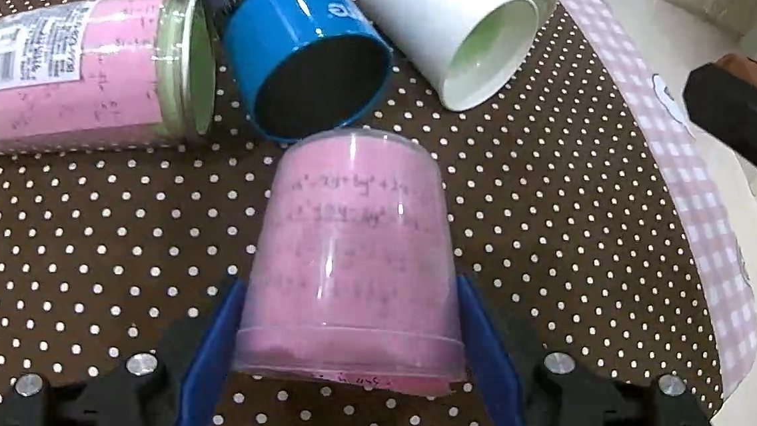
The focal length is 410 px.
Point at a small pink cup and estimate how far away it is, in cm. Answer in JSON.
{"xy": [353, 279], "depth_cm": 9.2}
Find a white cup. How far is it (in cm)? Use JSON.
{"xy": [468, 20], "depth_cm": 17.0}
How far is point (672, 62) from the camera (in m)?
1.83
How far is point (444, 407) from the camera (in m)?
0.14
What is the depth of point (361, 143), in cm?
11.2
